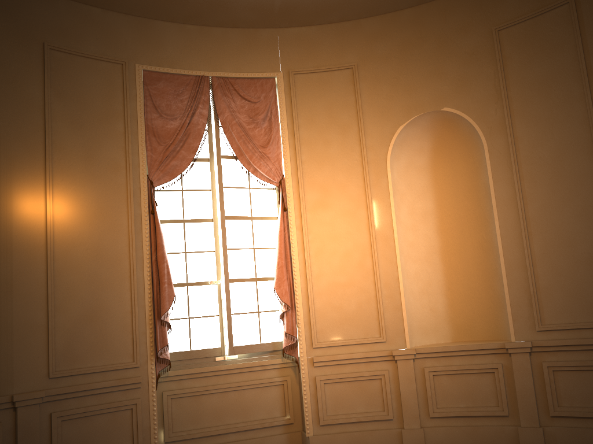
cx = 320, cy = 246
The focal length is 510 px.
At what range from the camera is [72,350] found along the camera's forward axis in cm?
415

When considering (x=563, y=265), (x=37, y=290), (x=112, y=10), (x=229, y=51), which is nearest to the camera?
(x=37, y=290)

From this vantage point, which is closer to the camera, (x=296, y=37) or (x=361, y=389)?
(x=361, y=389)

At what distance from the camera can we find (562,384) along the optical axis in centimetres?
429

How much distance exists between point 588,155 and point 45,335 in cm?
463

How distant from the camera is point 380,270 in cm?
496

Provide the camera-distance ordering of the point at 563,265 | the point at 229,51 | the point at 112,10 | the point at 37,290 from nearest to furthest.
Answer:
1. the point at 37,290
2. the point at 563,265
3. the point at 112,10
4. the point at 229,51

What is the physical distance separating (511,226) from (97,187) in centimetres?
367

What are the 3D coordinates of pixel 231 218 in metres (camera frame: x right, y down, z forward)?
(-0.87, -0.27, 5.05)

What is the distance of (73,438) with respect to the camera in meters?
4.05

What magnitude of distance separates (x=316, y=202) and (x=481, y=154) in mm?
1666

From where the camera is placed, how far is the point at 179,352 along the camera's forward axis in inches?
189

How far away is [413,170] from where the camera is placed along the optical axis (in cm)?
536

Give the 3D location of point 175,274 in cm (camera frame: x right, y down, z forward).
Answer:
(-139, 28, 491)

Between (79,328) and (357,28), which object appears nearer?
(79,328)

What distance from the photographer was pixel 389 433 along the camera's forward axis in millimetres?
4723

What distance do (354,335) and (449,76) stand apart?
8.74ft

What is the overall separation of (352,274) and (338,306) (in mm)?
335

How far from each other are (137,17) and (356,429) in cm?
444

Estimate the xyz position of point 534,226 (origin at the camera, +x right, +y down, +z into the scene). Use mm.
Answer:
(1876, -170, 4501)

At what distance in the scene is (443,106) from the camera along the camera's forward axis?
196 inches

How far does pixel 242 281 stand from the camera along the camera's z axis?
5.00 meters

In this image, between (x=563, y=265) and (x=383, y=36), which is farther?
(x=383, y=36)
